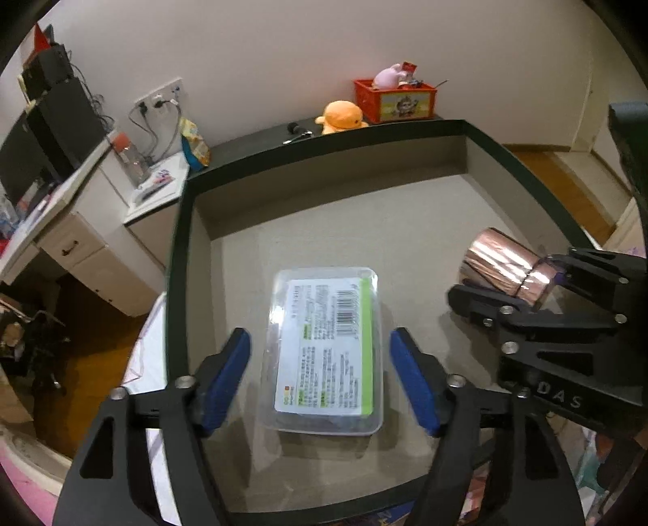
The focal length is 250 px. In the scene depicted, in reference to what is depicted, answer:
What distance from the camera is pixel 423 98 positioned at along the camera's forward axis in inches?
32.84

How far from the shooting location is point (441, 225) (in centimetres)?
19.4

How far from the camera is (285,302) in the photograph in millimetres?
135

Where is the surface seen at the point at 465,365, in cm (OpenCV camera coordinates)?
(9.4, 6.3, 12.9)

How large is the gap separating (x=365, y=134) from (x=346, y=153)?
0.96 inches

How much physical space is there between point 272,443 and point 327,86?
1220 mm

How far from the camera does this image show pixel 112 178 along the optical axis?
0.698 metres

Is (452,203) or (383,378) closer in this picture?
(383,378)

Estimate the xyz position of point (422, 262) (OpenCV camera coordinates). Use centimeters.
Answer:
(7.9, -0.3, 17.7)

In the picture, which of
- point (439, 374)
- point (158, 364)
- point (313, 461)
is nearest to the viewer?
point (439, 374)

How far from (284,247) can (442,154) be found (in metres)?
0.183

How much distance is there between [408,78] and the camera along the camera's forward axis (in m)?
0.874

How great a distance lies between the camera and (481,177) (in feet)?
0.665

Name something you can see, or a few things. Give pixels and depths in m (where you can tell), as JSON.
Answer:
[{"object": "dark-rimmed tray", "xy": [176, 251], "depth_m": 0.143}, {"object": "orange plush toy", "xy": [340, 117], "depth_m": 0.792}, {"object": "clear plastic case", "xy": [324, 352]}, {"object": "red toy box", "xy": [397, 99], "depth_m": 0.830}]

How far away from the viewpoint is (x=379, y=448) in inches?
4.36

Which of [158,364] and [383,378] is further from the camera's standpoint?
[158,364]

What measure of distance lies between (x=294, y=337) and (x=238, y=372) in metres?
0.037

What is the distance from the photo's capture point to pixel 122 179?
76.3cm
